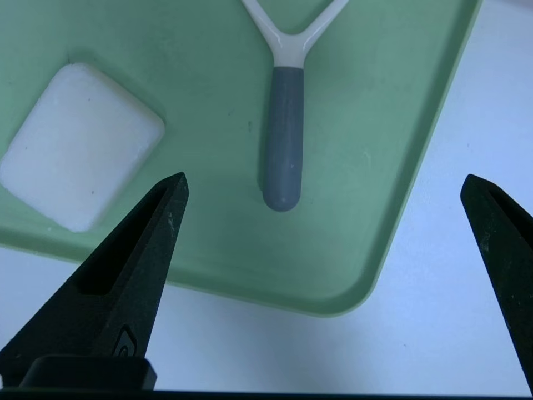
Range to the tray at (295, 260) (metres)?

The camera is 0.250 metres from the tray at (295, 260).

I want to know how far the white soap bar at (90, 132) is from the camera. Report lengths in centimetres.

Estimated at 19.4 centimetres.

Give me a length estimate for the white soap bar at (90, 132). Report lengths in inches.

I'd guess 3.4 inches.

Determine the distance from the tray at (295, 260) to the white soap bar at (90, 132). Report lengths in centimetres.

Somewhere around 14.7 centimetres.

